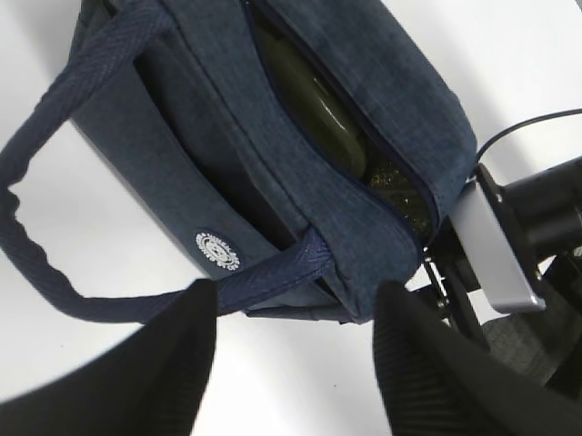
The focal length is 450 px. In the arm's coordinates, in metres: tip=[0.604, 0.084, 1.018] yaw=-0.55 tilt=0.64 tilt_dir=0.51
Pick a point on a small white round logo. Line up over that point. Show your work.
Small white round logo: pixel (209, 241)
Going straight down, the gripper lands at: (240, 307)
Offset right in the picture ≈ 0.003 m
Offset up in the picture ≈ 0.037 m
Picture right, in the arm's axes = (cos(yaw), sin(yaw)) = (cos(-0.55), sin(-0.55)) = (0.853, -0.523)
Picture up, in the arm's axes = (-sin(yaw), cos(yaw)) = (0.523, 0.853)
Move = offset right × picture right + offset up × picture up = 0.003 × (0.853, -0.523) + 0.037 × (0.523, 0.853) = (0.022, 0.030) m
Goal = tip + move = (0.604, 0.084) + (0.022, 0.030) = (0.626, 0.114) m
Distance to move = √(0.022² + 0.030²) = 0.037 m
Lined up before moving (within 0.02 m)? 0.037 ≥ 0.02, so no
